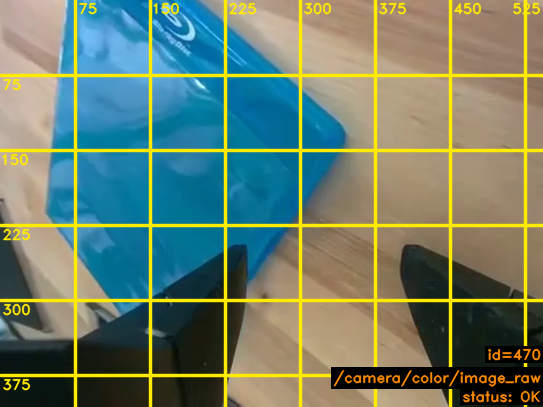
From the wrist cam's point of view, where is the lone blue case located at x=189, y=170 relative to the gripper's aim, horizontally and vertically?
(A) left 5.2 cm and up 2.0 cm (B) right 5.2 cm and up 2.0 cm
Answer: (A)
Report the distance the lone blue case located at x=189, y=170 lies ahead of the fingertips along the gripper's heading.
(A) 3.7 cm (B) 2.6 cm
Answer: (A)
